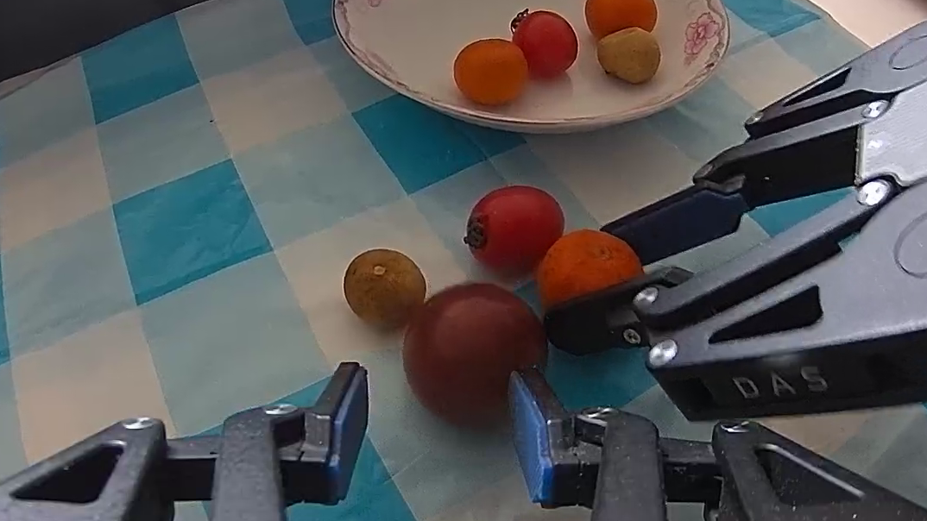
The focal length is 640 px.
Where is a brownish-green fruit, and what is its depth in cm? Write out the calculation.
Position in the image: (385, 287)
Endpoints: (359, 316), (408, 257)
Size in pixels = sqrt((408 - 359)^2 + (316 - 257)^2) = 77 px
Physical size: about 2.4 cm
Depth = focal length * physical size / size in pixels = 640 * 2.4 / 77 = 19.9 cm
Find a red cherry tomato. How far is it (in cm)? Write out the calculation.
Position in the image: (543, 34)
Endpoints: (530, 11), (563, 73)
Size in pixels = sqrt((563 - 530)^2 + (73 - 11)^2) = 70 px
Physical size: about 3.0 cm
Depth = focal length * physical size / size in pixels = 640 * 3.0 / 70 = 27.4 cm
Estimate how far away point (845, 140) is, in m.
0.14
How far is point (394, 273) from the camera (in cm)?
19.6
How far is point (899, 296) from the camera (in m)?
0.09
